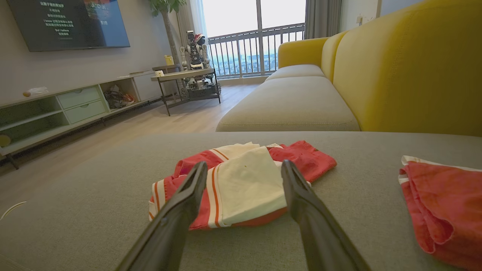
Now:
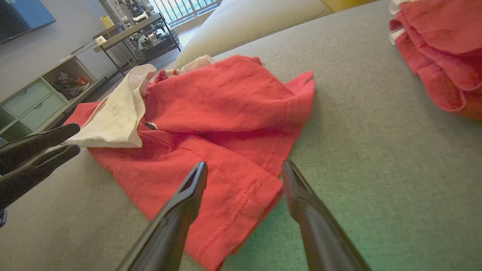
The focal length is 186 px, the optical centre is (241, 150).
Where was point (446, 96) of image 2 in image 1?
[425, 241]
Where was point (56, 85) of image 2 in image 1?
[106, 93]
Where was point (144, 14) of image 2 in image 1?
[201, 64]
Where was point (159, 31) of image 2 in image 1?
[207, 80]
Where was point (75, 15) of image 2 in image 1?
[146, 47]
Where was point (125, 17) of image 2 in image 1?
[185, 62]
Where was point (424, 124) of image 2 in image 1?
[409, 254]
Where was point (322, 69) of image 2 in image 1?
[346, 184]
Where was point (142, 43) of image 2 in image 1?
[189, 84]
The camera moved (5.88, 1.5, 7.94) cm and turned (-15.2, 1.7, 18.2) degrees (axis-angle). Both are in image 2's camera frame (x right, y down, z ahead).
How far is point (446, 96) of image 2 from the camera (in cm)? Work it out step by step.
Same point in image 1: (425, 241)
Lens distortion: too large to triangulate
Estimated depth: about 11.1 cm
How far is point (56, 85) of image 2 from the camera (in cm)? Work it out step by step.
Same point in image 1: (106, 93)
Lens distortion: too large to triangulate
Estimated depth: about 201.7 cm
